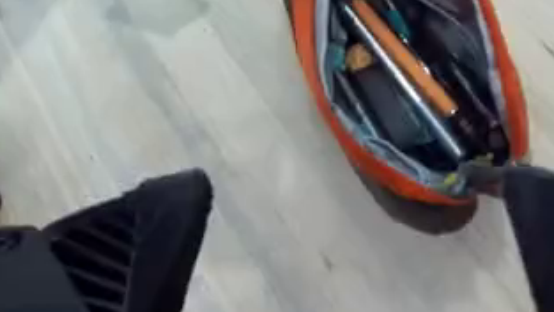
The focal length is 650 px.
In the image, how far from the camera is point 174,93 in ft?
1.63

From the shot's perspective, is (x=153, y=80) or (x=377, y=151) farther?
(x=153, y=80)

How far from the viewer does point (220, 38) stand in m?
0.50

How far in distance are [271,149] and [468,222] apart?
0.14 m

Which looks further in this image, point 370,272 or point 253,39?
point 253,39

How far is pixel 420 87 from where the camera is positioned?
0.40 m

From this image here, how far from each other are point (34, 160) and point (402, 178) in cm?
29.2

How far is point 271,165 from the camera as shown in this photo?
45.4 centimetres

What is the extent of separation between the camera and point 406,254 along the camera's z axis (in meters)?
0.41

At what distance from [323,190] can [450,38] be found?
0.13 m

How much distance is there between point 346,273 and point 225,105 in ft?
0.51

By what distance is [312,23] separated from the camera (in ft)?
1.25

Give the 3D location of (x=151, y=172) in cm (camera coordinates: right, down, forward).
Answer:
(-8.8, 1.2, 47.6)

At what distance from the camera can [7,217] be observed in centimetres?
49.5

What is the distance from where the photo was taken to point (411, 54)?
41.1cm

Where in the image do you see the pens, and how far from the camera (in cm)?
(402,57), 41.1 cm

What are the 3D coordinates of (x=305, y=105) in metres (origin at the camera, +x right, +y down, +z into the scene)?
(0.021, -0.036, 0.464)
